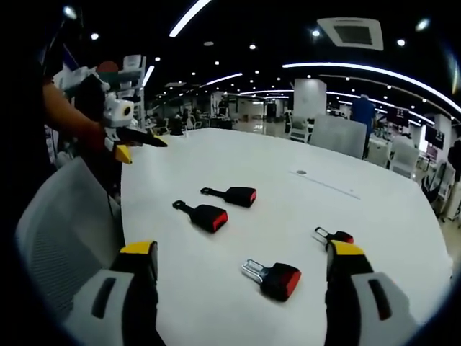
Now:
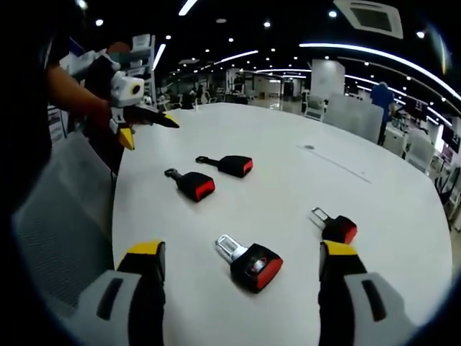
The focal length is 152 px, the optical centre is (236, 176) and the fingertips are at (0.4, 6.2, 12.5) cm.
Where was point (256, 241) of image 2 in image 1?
[277, 260]
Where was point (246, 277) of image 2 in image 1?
[275, 289]
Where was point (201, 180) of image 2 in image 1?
[216, 213]
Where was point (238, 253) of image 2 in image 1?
[264, 272]
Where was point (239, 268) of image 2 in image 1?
[268, 283]
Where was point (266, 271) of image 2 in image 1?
[291, 282]
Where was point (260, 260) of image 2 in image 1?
[285, 274]
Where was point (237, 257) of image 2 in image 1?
[264, 276]
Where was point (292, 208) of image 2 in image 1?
[297, 230]
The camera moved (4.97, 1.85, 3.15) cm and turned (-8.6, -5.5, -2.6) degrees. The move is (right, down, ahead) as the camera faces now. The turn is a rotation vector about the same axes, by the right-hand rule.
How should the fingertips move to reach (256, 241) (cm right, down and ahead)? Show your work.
In image 1: (277, 260)
Lens distortion: too large to triangulate
Depth by eye ≈ 19.8 cm
Right of the camera ≈ 2.9 cm
Down from the camera ≈ 9.0 cm
From the fingertips = (right, down, depth) - fingertips = (2.9, 9.0, 19.8) - (0.4, 6.2, 12.5) = (2.5, 2.8, 7.3) cm
Would the fingertips close on that exact spot? no
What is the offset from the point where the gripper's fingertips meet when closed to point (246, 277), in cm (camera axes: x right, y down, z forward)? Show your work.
In image 1: (275, 289)
Lens distortion: too large to triangulate
Depth by eye ≈ 13.3 cm
Right of the camera ≈ 1.1 cm
Down from the camera ≈ 10.4 cm
From the fingertips = (right, down, depth) - fingertips = (1.1, 10.4, 13.3) - (0.4, 6.2, 12.5) = (0.7, 4.2, 0.8) cm
Would the fingertips close on that exact spot? no
